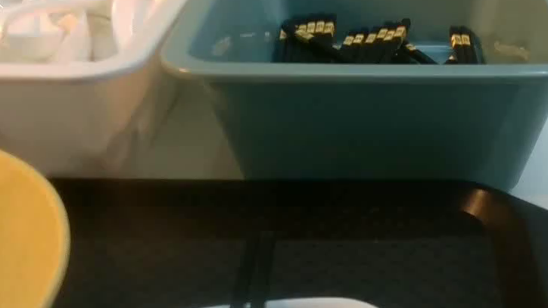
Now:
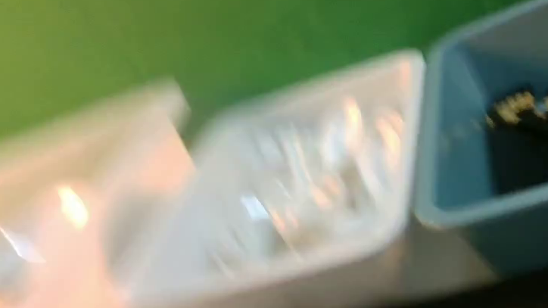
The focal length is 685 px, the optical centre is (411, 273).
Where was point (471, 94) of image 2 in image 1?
[270, 6]
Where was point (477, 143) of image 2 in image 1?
[262, 52]
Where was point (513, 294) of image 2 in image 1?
[258, 198]
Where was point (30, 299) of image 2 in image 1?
out of view
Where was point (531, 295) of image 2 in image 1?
[278, 203]
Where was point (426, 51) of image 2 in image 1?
out of view
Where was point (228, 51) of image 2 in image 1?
out of view
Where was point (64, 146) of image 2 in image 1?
out of view
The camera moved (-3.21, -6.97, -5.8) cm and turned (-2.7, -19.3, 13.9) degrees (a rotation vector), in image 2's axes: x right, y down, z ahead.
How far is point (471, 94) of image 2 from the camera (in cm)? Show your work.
Match in image 1: (270, 6)
Lens distortion: small
Corrected for the turn = (270, 6) rotated by (2.7, 19.3, -13.9) degrees = (437, -10)
Shift in y = -10 − 94 = -104 px
Pixels from centre = -10 − 273 = -283 px
Depth = (focal length × move down − pixels from centre × move ahead) / shift = (685 × (-6.97) − (-283) × (-5.8)) / (-104) = (-4774.45 − 1641.4) / (-104) = -6415.85 / (-104) = 61.7 cm
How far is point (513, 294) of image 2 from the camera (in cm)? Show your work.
Match in image 1: (258, 198)
Lens distortion: small
Corrected for the turn = (258, 198) rotated by (2.7, 19.3, -13.9) degrees = (472, 178)
Shift in y = 178 − 294 = -116 px
Pixels from centre = 178 − 273 = -95 px
Depth = (focal length × move down − pixels from centre × move ahead) / shift = (685 × (-6.97) − (-95) × (-5.8)) / (-116) = (-4774.45 − 551) / (-116) = -5325.45 / (-116) = 45.9 cm
